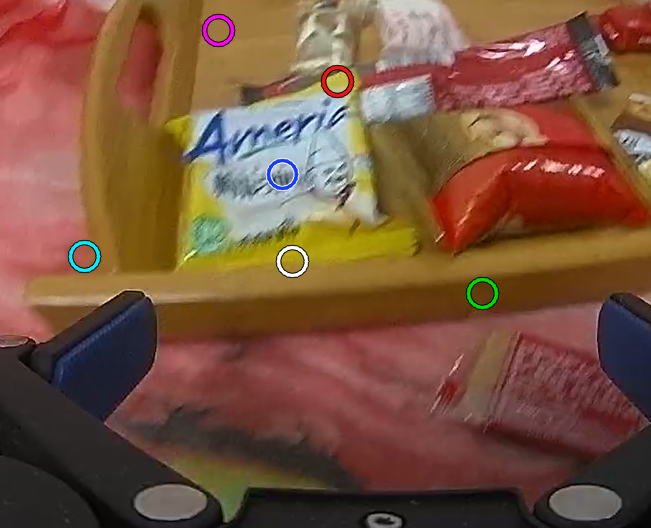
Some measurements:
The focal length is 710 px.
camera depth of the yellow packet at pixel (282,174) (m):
0.24
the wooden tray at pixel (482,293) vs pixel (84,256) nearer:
wooden tray at pixel (482,293)
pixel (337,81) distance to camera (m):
0.27
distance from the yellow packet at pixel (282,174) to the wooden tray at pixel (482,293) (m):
0.08
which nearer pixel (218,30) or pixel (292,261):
pixel (292,261)
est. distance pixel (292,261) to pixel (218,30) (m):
0.17
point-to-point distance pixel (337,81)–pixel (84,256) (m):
0.12
